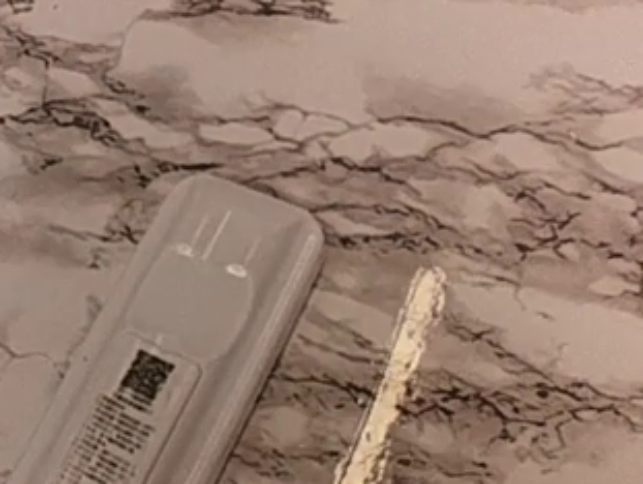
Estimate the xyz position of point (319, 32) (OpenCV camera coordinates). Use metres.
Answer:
(0.001, -0.076, 0.252)

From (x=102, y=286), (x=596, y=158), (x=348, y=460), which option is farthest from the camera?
(x=596, y=158)

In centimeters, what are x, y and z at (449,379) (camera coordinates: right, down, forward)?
(3.7, 3.8, 19.7)

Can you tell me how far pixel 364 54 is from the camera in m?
0.25

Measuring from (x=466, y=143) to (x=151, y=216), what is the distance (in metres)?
0.10

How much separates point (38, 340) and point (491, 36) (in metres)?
0.19

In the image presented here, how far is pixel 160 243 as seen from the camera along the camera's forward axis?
0.638ft

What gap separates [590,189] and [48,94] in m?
0.19

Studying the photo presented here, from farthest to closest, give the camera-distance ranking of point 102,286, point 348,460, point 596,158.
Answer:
point 596,158
point 102,286
point 348,460

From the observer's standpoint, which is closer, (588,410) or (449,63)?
(588,410)

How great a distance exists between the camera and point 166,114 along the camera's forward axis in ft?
0.78

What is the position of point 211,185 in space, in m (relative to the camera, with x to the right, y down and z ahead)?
(-0.031, -0.016, 0.204)

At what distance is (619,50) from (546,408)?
14.1cm

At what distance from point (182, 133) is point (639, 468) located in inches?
6.97

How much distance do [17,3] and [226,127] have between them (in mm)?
113

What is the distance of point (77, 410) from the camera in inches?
6.71

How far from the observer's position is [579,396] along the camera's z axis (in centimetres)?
19.5

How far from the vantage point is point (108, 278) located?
21.0 centimetres

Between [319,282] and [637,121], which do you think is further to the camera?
[637,121]

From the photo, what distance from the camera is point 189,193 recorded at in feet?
0.67

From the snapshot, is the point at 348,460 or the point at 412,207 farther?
the point at 412,207

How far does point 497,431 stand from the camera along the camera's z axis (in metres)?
0.19

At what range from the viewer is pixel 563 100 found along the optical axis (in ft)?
0.79
